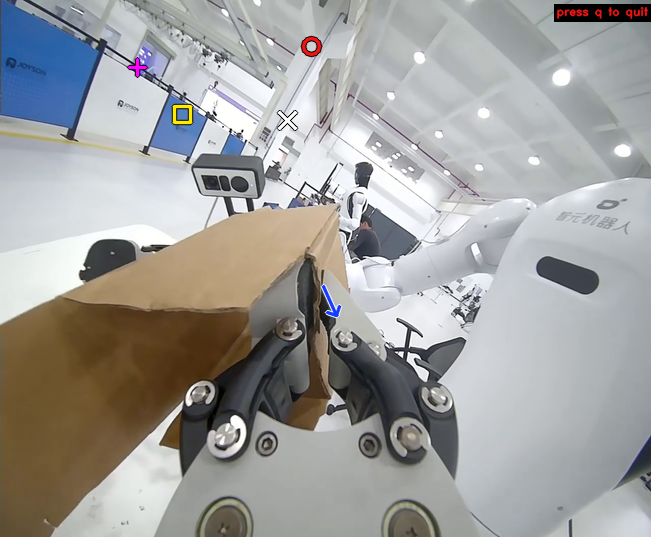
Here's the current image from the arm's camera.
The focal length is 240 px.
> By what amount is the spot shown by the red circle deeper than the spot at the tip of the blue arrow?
14.4 ft
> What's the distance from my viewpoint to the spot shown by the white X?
16.4 ft
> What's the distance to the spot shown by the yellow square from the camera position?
13.0 ft
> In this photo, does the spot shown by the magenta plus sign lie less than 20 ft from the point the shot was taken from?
Yes
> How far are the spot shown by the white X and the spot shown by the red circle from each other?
4.5 ft
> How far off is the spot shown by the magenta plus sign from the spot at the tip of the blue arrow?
15.4 ft
